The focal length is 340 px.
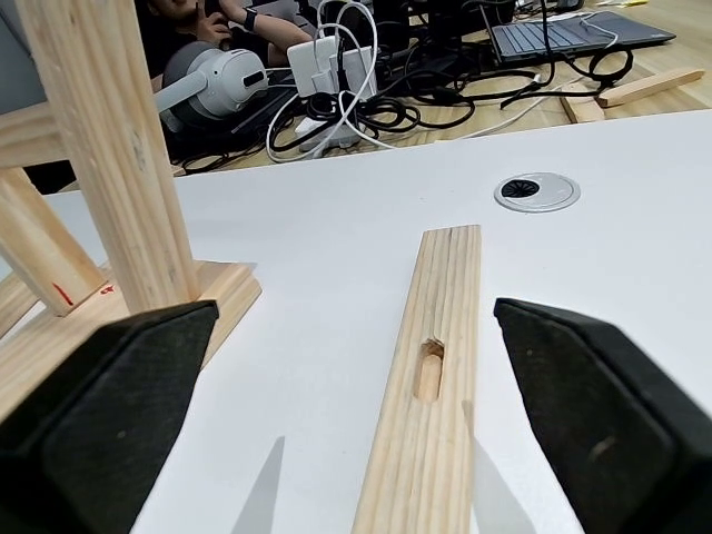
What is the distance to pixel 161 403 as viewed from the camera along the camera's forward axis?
7.1 cm

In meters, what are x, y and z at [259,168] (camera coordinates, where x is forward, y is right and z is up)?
(0.428, -0.121, 0.150)

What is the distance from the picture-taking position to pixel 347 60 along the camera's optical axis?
461mm

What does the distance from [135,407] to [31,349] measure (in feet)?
0.71

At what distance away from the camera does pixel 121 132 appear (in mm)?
139

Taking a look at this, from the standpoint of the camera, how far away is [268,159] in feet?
1.58

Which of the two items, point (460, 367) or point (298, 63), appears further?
point (298, 63)

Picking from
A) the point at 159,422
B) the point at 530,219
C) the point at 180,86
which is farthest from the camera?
the point at 180,86

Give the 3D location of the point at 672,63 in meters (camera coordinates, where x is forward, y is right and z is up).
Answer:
(0.423, 0.407, 0.286)

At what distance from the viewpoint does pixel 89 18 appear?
0.12 metres

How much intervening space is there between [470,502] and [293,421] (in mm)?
86

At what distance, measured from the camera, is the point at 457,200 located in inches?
10.85

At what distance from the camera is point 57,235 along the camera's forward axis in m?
0.22

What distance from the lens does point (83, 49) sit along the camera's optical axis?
118 millimetres

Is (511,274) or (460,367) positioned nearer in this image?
(460,367)

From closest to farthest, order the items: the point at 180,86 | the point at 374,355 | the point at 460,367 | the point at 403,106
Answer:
the point at 460,367 < the point at 374,355 < the point at 403,106 < the point at 180,86

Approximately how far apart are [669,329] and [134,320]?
0.21 m

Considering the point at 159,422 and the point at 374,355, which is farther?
the point at 374,355

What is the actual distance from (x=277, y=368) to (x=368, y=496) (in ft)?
0.30

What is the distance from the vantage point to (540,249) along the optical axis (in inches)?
8.39

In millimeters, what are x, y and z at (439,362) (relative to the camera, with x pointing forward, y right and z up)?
(156, 39, -35)

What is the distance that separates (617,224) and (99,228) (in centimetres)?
29.0

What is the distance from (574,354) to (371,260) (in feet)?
0.60
